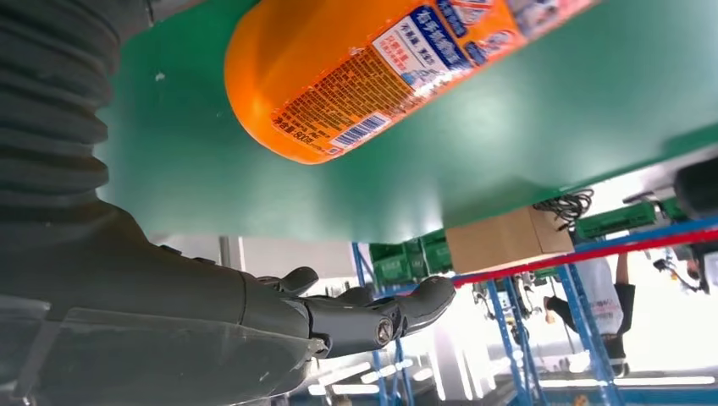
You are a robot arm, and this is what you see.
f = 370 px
From the camera's point of view, is the spot at pixel (615,246) or the spot at pixel (501,244) farther away? Return JSON.
Answer:
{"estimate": "spot at pixel (615,246)"}
Estimate the distance from the camera to the spot at pixel (516,221). Report lengths in centimeters. Return JSON.
Answer:
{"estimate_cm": 76.6}
So how far away from us is the spot at pixel (524,255) in this picture? Report lengths in centimeters. Return JSON.
Answer:
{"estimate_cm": 75.7}
Find the depth of the spot at pixel (467,246). Report lengths in centimeters. Return JSON.
Answer:
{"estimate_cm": 82.4}
Give the 3D distance separating the spot at pixel (467,246) and the spot at pixel (516,221). Report lengths in centimeters. Return JSON.
Answer:
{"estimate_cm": 12.0}
Say the depth of the spot at pixel (646,240). Report lengths in centimeters. Return JSON.
Answer:
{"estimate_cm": 197.5}
